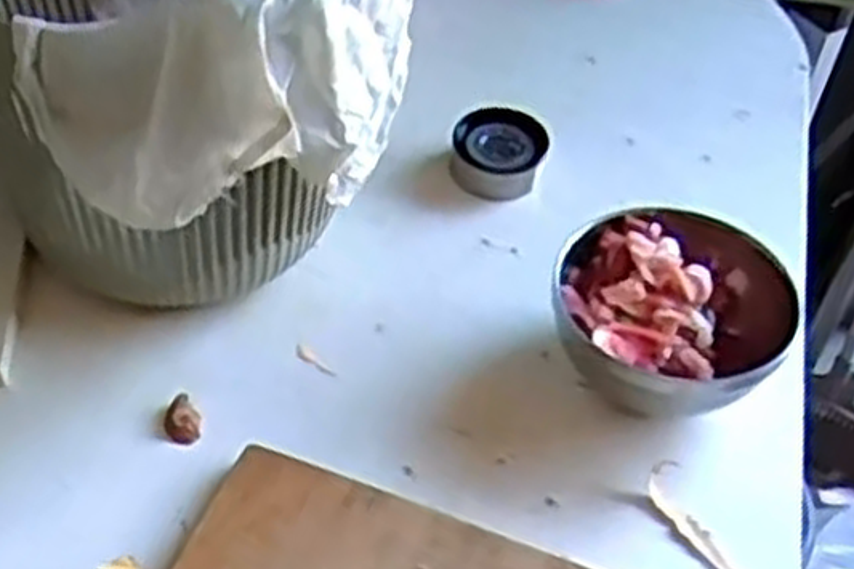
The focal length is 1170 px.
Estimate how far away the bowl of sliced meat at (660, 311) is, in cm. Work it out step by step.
Edge pixels: (553, 309), (800, 309)
Physical size: about 14.8 cm
Size in the image = 800 - 553 = 247 px
Distance from the camera = focal length * physical size / size in the image = 1170 * 14.8 / 247 = 70.1 cm
